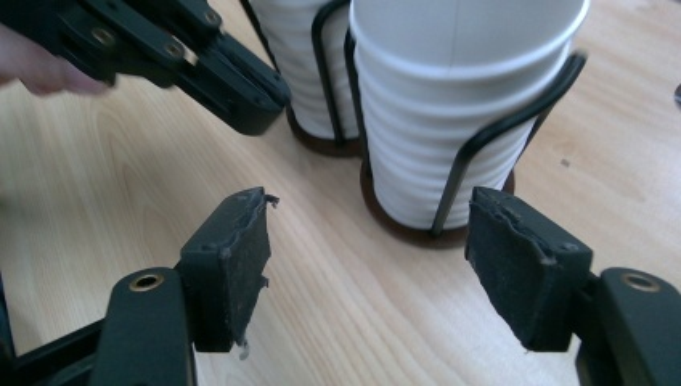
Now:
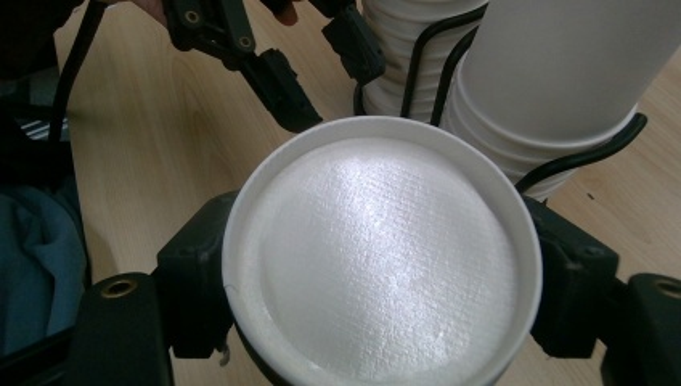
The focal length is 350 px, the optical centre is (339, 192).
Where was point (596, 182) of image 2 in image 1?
[568, 146]
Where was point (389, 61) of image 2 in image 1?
[295, 61]
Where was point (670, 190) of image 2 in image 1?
[652, 137]
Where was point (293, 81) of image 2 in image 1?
moved
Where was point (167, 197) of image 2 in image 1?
[101, 264]
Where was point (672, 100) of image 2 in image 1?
[629, 42]
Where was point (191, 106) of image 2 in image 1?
[121, 160]
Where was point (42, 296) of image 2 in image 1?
out of view
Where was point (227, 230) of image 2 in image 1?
moved
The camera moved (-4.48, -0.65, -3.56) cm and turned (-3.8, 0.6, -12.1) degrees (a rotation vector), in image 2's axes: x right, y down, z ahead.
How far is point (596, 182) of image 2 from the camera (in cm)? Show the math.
Same point in image 1: (568, 146)
Lens distortion: small
Corrected for the turn = (568, 146) rotated by (3.8, -0.6, 12.1) degrees = (571, 172)
Shift in x = 571 − 596 = -25 px
Pixels from centre = 571 − 339 = 232 px
Depth = (focal length × move right − pixels from centre × move ahead) ÷ shift = (350 × (-4.48) − 232 × (-3.56)) ÷ (-25) = (-1568 − (-825.92)) ÷ (-25) = -742.08 ÷ (-25) = 29.7 cm
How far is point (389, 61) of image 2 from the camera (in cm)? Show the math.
Same point in image 1: (295, 61)
Lens distortion: small
Corrected for the turn = (295, 61) rotated by (3.8, -0.6, 12.1) degrees = (322, 27)
Shift in x = 322 − 389 = -67 px
Pixels from centre = 322 − 339 = -17 px
Depth = (focal length × move right − pixels from centre × move ahead) ÷ shift = (350 × (-4.48) − (-17) × (-3.56)) ÷ (-67) = (-1568 − 60.52) ÷ (-67) = -1628.52 ÷ (-67) = 24.3 cm
